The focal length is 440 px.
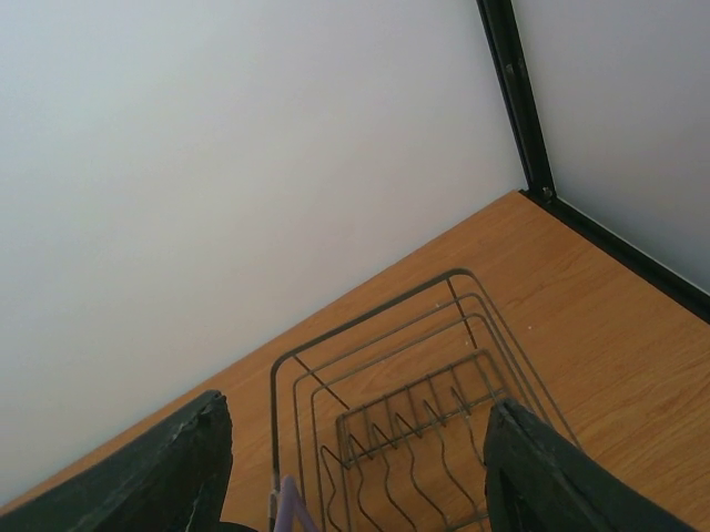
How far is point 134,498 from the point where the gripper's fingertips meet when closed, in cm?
4.9

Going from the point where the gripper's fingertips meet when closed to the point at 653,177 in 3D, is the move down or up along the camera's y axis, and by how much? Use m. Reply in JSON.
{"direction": "up", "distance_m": 0.125}

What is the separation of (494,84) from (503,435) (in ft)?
2.016

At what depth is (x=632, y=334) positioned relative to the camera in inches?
17.74

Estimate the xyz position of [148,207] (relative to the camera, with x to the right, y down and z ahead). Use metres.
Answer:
(-0.271, -0.074, 0.566)

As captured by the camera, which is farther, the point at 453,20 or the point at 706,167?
the point at 453,20

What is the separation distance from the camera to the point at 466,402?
487 mm

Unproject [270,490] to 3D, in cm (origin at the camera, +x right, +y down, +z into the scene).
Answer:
(-10.4, 27.8, 52.9)

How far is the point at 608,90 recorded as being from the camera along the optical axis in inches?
17.71

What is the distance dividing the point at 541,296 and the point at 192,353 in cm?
53.9

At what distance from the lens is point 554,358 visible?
0.474 metres

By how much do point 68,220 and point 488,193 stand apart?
60.2 cm

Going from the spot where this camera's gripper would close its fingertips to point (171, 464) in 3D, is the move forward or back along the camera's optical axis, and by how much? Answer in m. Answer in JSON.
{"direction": "back", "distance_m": 0.029}

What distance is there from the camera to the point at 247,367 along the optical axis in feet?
2.322

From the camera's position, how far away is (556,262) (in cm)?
56.2

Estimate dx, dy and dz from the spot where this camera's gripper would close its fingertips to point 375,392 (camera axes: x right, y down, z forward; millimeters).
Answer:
(25, 132, 459)

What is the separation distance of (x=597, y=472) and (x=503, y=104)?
25.36 inches

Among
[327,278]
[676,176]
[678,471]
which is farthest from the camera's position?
[327,278]

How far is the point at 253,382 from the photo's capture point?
0.677 m

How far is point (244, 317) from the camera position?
70.1 cm

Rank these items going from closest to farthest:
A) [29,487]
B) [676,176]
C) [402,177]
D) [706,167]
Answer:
[706,167]
[676,176]
[402,177]
[29,487]

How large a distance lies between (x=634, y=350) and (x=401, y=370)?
0.854ft

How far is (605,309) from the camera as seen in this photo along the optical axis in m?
0.484

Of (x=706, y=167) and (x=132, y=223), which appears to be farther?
(x=132, y=223)

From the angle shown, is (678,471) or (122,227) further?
(122,227)

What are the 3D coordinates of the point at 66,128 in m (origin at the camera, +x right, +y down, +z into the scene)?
(-0.331, -0.156, 0.493)

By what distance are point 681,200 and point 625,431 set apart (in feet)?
0.783
